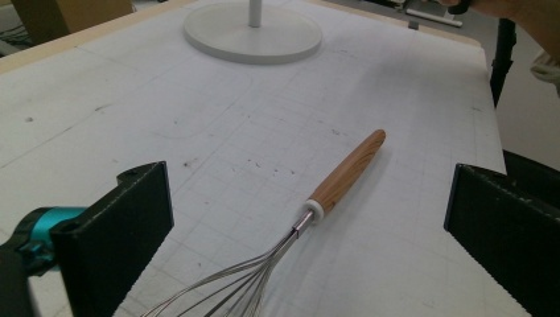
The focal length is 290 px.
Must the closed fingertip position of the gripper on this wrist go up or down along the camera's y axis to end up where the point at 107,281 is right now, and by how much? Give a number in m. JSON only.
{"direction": "down", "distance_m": 0.019}

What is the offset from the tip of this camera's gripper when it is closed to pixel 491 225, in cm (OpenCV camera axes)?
(4.6, 1.0, -4.0)

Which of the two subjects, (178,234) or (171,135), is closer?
(178,234)

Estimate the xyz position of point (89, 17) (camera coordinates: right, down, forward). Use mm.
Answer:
(-957, -706, 1423)

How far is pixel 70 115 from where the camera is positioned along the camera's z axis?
266 mm

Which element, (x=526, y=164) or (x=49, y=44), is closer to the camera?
(x=49, y=44)

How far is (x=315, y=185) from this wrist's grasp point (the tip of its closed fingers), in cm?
12.7

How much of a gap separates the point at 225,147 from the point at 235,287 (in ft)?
0.411

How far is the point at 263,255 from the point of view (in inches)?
7.44

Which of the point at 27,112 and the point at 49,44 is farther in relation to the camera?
the point at 49,44

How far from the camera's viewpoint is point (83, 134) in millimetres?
250

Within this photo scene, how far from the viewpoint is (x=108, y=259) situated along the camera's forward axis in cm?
6.3

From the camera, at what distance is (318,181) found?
0.794ft

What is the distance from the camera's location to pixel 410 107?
345 millimetres

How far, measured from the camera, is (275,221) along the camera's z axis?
0.685ft

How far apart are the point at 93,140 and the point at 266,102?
169 mm

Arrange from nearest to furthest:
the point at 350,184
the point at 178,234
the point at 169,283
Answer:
1. the point at 169,283
2. the point at 178,234
3. the point at 350,184

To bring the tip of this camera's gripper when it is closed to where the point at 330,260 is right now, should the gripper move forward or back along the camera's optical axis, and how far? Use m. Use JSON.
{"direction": "forward", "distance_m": 0.078}

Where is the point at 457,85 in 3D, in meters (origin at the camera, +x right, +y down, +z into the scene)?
(0.251, -0.104, 0.402)

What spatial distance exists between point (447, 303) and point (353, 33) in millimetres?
441

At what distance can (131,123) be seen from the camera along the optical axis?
0.879 ft

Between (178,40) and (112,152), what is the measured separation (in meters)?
0.231

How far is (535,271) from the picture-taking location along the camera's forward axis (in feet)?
0.206

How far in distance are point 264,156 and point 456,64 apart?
15.24 inches

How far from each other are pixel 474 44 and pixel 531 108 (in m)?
1.488

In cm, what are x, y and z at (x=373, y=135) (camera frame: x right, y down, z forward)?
(8.7, -2.2, 26.8)

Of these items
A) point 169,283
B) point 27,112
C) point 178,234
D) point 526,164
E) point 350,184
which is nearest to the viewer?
point 169,283
